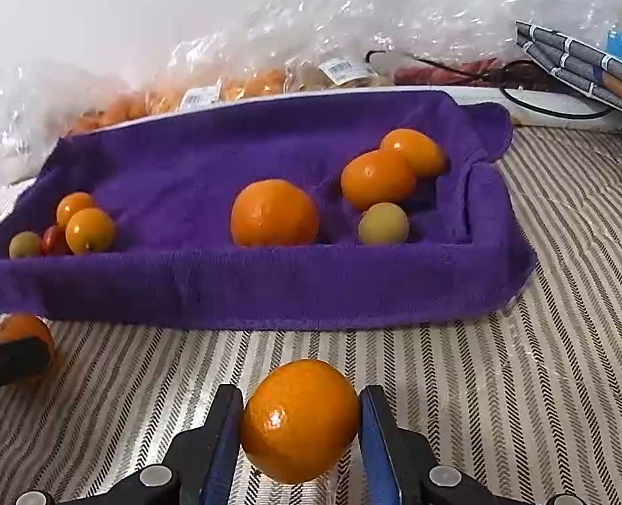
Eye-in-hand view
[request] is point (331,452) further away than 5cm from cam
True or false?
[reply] true
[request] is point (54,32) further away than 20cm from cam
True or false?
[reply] true
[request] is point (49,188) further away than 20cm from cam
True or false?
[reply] true
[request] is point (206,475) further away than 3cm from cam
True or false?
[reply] true
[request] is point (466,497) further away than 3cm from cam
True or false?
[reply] true
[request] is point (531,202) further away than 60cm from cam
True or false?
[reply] false
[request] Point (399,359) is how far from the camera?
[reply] 16cm
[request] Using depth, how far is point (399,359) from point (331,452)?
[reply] 7cm
